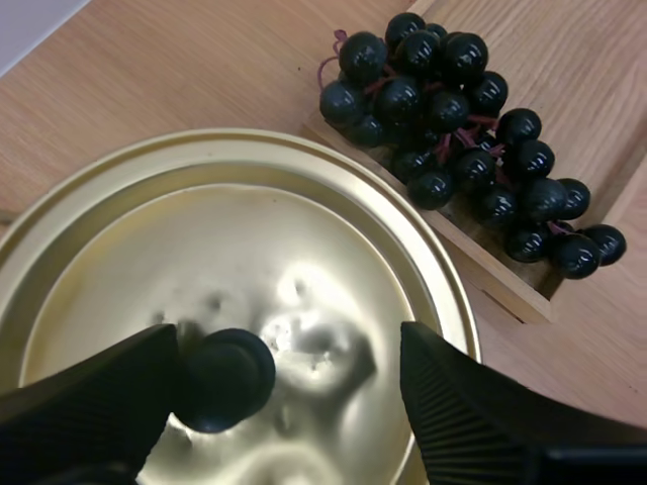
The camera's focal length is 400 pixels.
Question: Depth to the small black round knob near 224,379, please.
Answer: Maybe 0.114 meters.

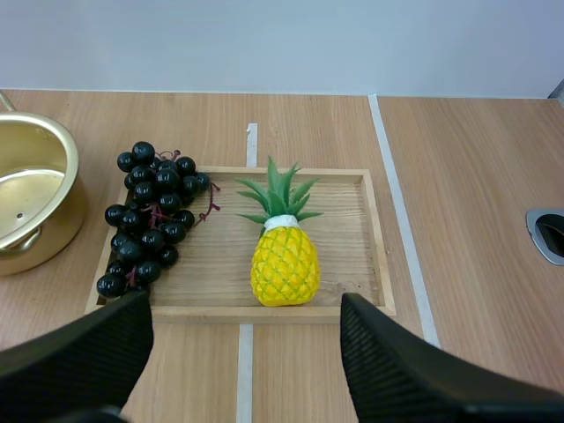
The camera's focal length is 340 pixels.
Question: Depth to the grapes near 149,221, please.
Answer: Maybe 0.319 meters.

